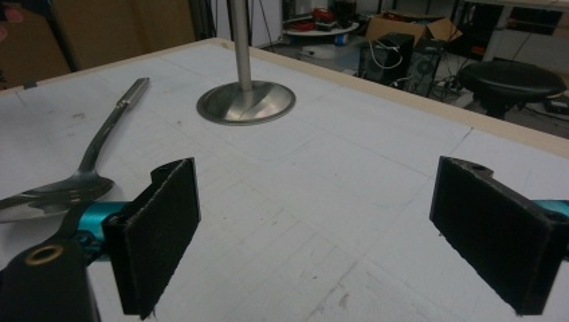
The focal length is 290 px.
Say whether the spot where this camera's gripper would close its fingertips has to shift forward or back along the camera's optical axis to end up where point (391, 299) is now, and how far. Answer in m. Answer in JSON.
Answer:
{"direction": "forward", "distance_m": 0.082}

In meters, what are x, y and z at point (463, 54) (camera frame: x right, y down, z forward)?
(1.418, -0.841, 2.293)

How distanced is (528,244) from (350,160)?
0.839ft

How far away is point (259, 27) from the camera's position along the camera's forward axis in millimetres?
2546

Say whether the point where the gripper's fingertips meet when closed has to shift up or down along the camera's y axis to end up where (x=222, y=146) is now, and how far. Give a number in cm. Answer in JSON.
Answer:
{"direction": "up", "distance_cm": 2.3}

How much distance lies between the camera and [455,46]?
2.30m

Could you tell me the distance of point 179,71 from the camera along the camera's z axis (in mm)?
554

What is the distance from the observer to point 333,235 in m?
0.24

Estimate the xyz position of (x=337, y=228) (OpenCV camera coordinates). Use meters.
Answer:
(0.044, 0.057, 0.244)

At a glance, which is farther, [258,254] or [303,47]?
[303,47]

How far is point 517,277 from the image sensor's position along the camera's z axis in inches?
2.66

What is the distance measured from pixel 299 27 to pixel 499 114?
229.7 cm

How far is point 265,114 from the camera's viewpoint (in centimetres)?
39.9

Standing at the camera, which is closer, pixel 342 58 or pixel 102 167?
pixel 102 167

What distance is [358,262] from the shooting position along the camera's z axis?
21.7cm

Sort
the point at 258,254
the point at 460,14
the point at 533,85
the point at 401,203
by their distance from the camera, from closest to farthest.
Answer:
the point at 258,254
the point at 401,203
the point at 533,85
the point at 460,14

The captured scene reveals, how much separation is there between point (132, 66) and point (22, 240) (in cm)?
43.7

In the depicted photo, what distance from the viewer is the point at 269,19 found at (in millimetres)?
2612

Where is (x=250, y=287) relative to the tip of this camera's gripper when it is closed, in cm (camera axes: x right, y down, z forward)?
(-3.3, 8.3, 9.1)

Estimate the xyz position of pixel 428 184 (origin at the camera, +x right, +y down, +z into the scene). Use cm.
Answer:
(14.1, 2.4, 28.4)

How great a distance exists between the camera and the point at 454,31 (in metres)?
2.18

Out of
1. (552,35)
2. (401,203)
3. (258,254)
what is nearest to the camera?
(258,254)

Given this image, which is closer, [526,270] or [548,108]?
[526,270]

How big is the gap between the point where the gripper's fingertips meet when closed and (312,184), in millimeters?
178

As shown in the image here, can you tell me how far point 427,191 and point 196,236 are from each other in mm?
214

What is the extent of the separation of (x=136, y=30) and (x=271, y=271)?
6.630 feet

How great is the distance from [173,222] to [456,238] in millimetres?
85
